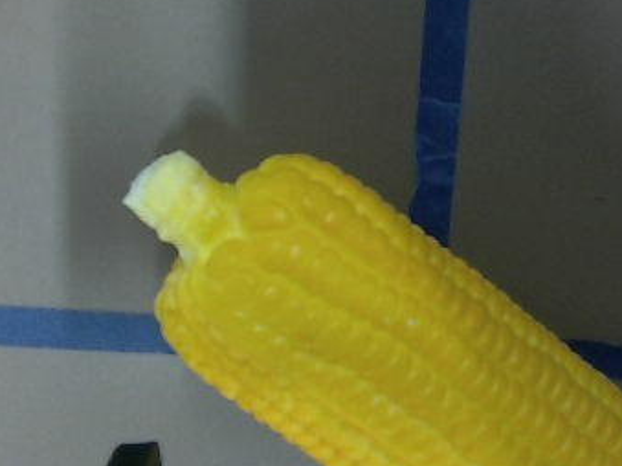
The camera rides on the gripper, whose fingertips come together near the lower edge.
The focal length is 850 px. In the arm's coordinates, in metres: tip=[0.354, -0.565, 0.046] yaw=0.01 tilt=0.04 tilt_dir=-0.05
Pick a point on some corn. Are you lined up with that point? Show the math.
Corn: at (419, 369)
Going straight down, the gripper lands at: (412, 443)
Offset right in the picture ~ 0.001 m
Offset up in the picture ~ 0.015 m
Picture right, in the arm's axes = (cos(yaw), sin(yaw)) = (cos(0.01), sin(0.01)) = (1.000, 0.010)
Picture up, in the arm's axes = (-sin(yaw), cos(yaw)) = (-0.010, 1.000)
Move = offset right * picture right + offset up * picture up = 0.001 * (1.000, 0.010) + 0.015 * (-0.010, 1.000) = (0.001, 0.015) m
Target = tip + move = (0.354, -0.565) + (0.001, 0.015) = (0.355, -0.550) m
Distance to move = sqrt(0.001**2 + 0.015**2) = 0.015 m
Lined up (within 0.02 m)? 0.015 < 0.02, so yes
